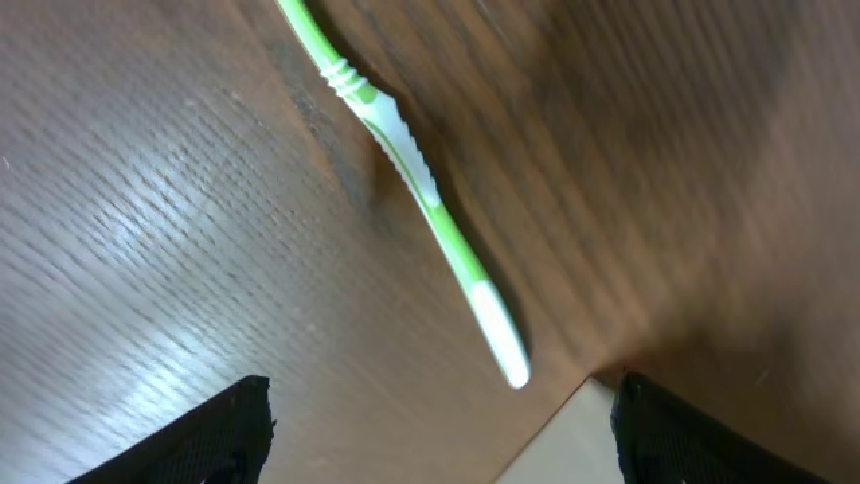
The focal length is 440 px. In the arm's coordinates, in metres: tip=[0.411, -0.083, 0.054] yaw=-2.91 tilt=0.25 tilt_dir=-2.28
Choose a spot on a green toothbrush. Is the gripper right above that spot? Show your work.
Green toothbrush: pixel (371, 102)
Where the gripper would land: (392, 280)
Error right in the picture ≈ -0.006 m
Error up in the picture ≈ 0.061 m
Picture right, in the arm's axes = (cos(yaw), sin(yaw)) = (cos(-2.91), sin(-2.91)) = (-0.973, -0.230)
Picture up, in the arm's axes = (-sin(yaw), cos(yaw)) = (0.230, -0.973)
Move = error right · picture right + error up · picture up = -0.006 · (-0.973, -0.230) + 0.061 · (0.230, -0.973) = (0.020, -0.058) m
Target = tip + move = (0.411, -0.083) + (0.020, -0.058) = (0.431, -0.141) m
Distance to move = √(0.020² + (-0.058)²) = 0.061 m
Lined up (within 0.02 m)? 0.061 ≥ 0.02, so no
